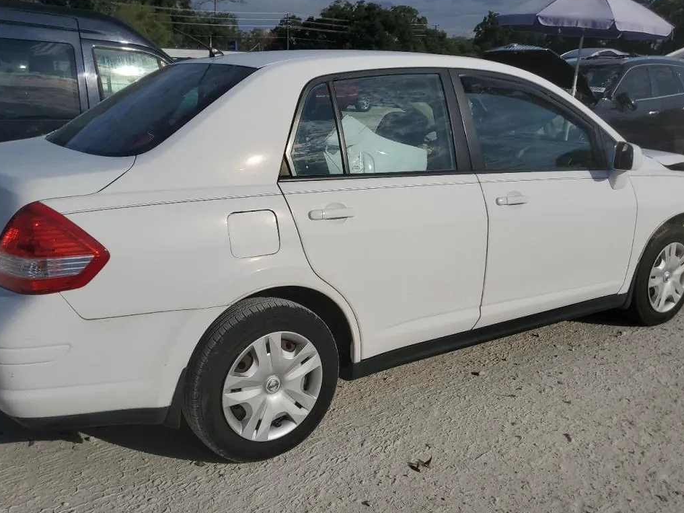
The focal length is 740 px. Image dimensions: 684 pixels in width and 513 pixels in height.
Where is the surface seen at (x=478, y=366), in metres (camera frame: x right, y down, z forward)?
(0.77, 0.62, 4.24)

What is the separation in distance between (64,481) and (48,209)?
3.73ft

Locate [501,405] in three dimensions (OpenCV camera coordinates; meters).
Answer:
(0.80, 0.75, 3.74)

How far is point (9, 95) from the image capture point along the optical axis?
575 centimetres

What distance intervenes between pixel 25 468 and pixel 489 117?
272 cm

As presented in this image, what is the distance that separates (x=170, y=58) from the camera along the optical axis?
693 cm

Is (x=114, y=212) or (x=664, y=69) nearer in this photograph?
(x=114, y=212)

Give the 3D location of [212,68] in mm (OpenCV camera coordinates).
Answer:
(-602, -875, 3459)

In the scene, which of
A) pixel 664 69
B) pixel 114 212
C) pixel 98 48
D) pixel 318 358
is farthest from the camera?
pixel 664 69

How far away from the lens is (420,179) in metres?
3.45

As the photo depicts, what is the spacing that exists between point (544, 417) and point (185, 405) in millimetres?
1748

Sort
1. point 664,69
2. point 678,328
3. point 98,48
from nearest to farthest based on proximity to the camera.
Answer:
point 678,328
point 98,48
point 664,69

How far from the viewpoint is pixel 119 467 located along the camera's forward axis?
3.11 m

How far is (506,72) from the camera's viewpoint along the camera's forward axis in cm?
391

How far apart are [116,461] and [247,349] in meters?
0.79

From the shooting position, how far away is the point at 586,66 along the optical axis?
1124cm

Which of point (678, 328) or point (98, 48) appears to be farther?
point (98, 48)

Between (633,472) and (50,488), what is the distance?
238cm

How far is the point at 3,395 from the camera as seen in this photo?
2.63 metres

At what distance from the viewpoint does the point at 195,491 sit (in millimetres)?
2952

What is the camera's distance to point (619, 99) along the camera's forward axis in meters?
10.2

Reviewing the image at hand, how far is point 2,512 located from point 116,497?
404 mm

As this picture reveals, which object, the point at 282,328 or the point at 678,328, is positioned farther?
the point at 678,328
